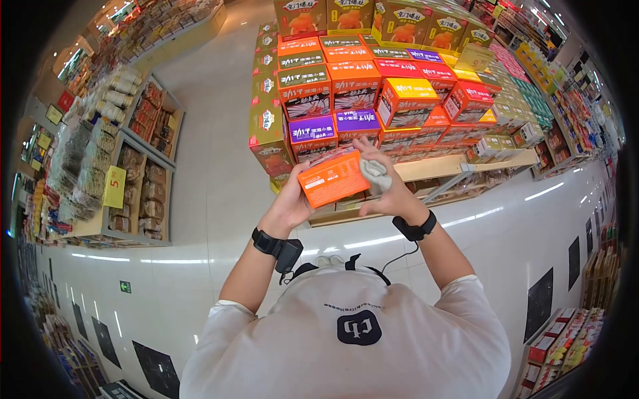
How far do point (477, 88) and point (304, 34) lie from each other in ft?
1.757

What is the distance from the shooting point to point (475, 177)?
101.9 cm

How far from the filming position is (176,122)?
1.815 m

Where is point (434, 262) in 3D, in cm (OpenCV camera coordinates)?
(24.6, 13.9, 37.0)

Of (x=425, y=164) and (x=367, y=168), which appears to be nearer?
(x=367, y=168)

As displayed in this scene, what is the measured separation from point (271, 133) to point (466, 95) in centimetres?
52.1

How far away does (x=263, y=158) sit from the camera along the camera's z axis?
484 mm

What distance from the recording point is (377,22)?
0.391 metres

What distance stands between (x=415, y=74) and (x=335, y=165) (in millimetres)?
338

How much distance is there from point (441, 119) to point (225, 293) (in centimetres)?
73.4

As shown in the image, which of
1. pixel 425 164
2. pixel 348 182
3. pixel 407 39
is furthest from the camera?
pixel 425 164

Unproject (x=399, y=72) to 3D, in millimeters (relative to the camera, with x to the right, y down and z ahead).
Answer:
(197, -310, 408)

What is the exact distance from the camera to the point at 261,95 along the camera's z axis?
0.478 m

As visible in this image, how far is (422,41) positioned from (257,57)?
52.4 centimetres

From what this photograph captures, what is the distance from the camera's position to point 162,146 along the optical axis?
1.570 meters

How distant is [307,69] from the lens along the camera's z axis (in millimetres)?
416

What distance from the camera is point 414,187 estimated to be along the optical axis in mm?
956

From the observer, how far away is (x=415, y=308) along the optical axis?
245 mm

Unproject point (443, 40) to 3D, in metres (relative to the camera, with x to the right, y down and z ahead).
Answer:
(0.376, -0.478, 0.391)

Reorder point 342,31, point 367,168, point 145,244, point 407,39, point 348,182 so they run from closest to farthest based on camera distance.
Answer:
point 367,168, point 348,182, point 407,39, point 342,31, point 145,244

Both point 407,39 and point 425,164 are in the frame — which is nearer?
point 407,39

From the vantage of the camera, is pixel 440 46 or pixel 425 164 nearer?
pixel 440 46

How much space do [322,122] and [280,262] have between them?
0.361 meters
